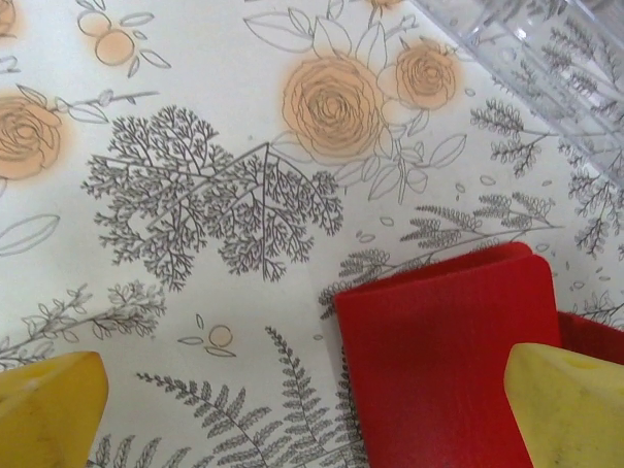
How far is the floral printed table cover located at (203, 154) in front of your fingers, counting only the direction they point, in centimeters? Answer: I'd say 6.4 cm.
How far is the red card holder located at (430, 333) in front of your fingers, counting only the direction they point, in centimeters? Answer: I'd say 3.3 cm.
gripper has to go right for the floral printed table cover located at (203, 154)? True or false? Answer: false
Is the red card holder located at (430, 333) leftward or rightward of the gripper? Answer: right
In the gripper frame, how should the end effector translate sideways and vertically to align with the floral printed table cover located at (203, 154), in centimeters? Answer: It's 3.4 cm to the left and 3.3 cm up.
